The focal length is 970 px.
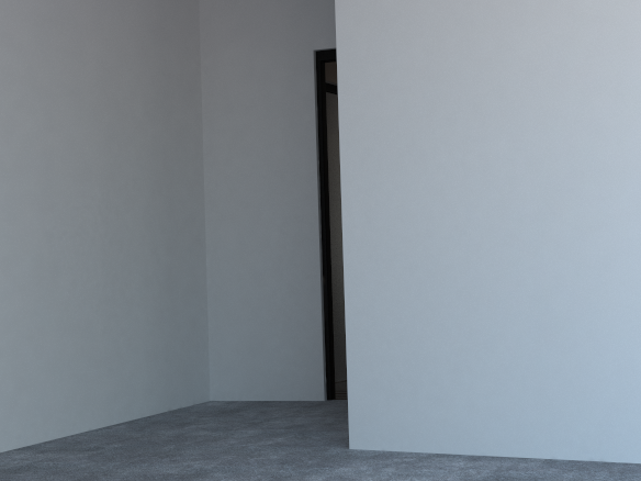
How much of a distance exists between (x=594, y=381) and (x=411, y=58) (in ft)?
4.94

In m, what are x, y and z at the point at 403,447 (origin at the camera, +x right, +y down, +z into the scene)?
(0.34, 0.85, 3.96)

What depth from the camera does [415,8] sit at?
3.96m

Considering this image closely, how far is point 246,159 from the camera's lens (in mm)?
6073

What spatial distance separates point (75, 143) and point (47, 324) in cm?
92

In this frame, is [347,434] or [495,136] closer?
[495,136]

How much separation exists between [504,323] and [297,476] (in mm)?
963

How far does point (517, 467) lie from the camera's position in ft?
11.4

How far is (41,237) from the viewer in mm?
4916

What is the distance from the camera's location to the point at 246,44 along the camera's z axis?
609 cm

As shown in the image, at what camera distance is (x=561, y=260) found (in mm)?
3579

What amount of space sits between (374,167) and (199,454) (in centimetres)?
142

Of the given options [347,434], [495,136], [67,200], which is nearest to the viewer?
[495,136]

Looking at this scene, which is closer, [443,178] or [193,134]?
[443,178]

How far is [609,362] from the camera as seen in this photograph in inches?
136

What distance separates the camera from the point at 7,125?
476cm

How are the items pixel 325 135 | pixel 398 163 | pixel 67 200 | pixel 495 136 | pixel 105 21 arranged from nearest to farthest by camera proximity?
pixel 495 136 → pixel 398 163 → pixel 67 200 → pixel 105 21 → pixel 325 135

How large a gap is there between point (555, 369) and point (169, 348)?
111 inches

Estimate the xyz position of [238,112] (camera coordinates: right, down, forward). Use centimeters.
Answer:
(-49, -78, 610)

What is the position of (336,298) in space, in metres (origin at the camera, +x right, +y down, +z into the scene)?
(0.12, 0.40, 6.85)

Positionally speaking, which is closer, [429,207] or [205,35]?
[429,207]

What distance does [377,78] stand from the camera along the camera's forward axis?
4.06 meters

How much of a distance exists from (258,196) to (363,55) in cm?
207
